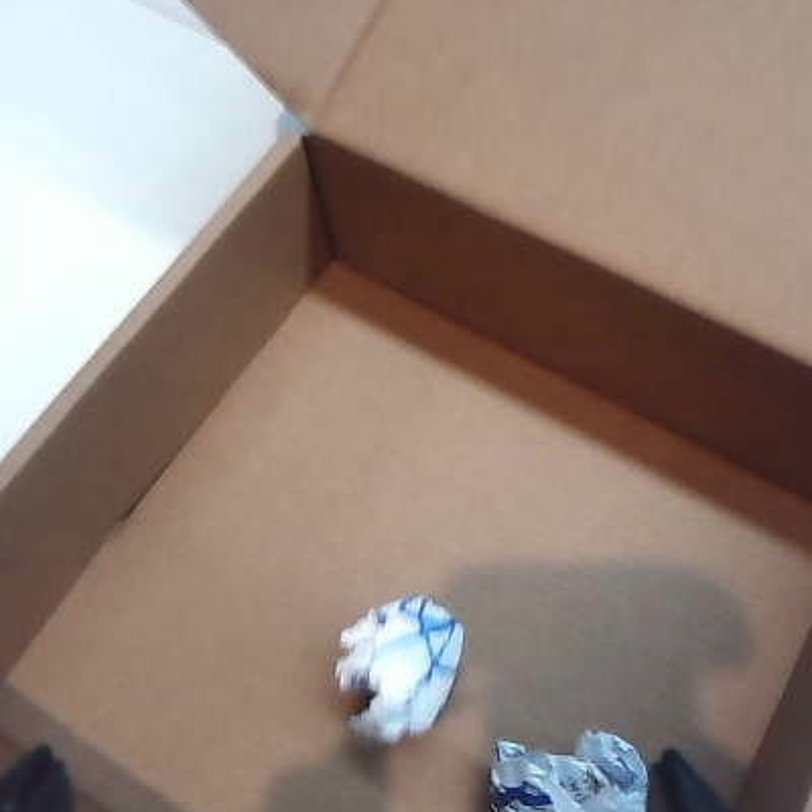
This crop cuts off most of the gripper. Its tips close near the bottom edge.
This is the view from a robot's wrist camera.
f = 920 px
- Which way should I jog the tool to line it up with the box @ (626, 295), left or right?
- Right
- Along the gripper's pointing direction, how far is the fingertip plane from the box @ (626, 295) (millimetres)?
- 173 millimetres
